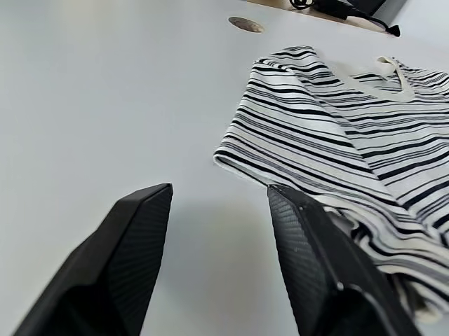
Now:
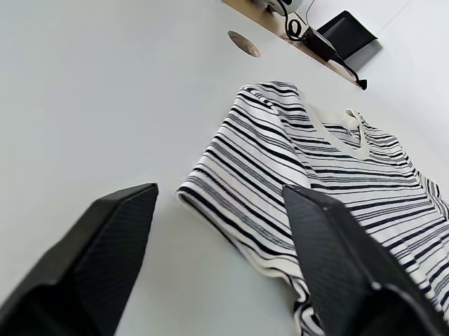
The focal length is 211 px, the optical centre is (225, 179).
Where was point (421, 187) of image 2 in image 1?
out of view
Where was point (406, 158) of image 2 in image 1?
out of view
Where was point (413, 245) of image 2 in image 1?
out of view
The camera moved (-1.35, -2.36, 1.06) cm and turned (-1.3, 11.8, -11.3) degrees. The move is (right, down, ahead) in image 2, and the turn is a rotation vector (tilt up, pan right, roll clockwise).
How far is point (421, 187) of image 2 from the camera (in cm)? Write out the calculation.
In image 1: out of view, so can't triangulate
Depth by eye ≈ 33.1 cm
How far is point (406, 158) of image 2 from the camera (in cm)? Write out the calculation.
In image 1: out of view, so can't triangulate
Depth by eye ≈ 36.6 cm
